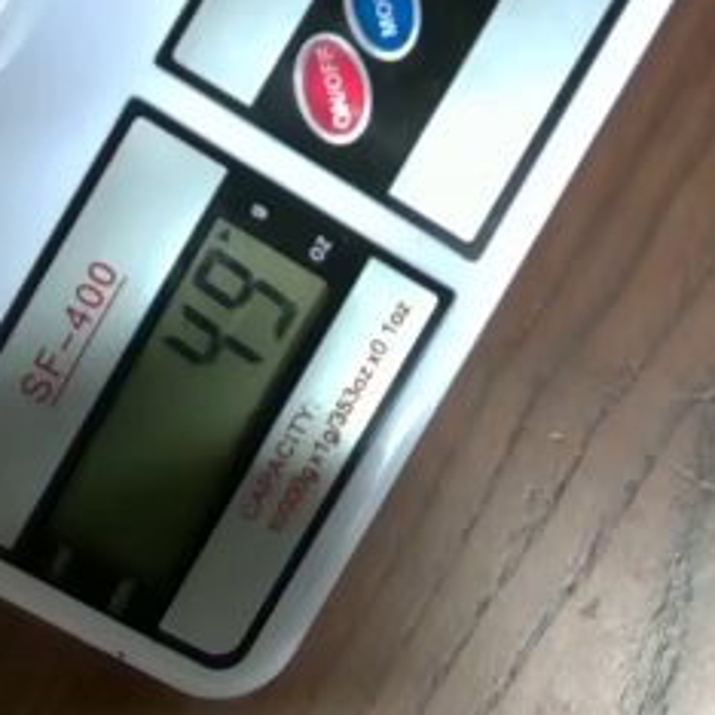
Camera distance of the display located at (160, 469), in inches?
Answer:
5.8 inches.
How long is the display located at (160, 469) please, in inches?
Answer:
2.1 inches.
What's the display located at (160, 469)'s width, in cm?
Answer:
2.1 centimeters.
